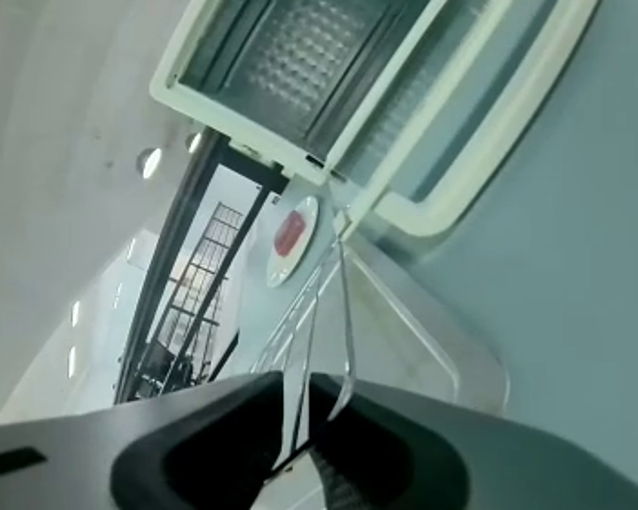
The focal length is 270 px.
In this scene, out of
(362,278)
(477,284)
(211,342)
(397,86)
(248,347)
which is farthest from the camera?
(211,342)

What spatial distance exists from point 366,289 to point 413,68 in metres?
0.279

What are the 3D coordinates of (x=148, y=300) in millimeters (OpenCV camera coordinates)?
(-610, 168, 877)

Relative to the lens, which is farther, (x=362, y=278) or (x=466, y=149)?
(x=362, y=278)

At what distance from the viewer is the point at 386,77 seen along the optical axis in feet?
0.948

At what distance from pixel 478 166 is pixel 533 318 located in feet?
0.267

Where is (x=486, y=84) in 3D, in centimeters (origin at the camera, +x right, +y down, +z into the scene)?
(13.9, -13.8, 18.5)

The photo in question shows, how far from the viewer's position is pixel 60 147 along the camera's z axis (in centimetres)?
258.9

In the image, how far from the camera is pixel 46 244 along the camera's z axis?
260.4 cm

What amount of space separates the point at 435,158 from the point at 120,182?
18.328 ft

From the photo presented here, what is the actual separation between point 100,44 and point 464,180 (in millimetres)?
4362

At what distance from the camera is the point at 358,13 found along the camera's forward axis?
1.370ft

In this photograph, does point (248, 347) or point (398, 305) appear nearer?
point (398, 305)

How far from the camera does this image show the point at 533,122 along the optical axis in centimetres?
13.2

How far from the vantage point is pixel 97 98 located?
109.19 inches

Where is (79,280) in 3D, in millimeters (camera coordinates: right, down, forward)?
(-3393, 393, 3103)

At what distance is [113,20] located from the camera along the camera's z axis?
2.214 metres

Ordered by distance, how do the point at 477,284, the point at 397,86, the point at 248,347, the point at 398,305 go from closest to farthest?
the point at 477,284
the point at 398,305
the point at 397,86
the point at 248,347

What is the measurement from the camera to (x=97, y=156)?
336.3 centimetres

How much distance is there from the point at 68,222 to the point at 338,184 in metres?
4.577

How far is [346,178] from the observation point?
1.114 feet

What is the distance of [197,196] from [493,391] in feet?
2.672

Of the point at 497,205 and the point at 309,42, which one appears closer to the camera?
the point at 497,205
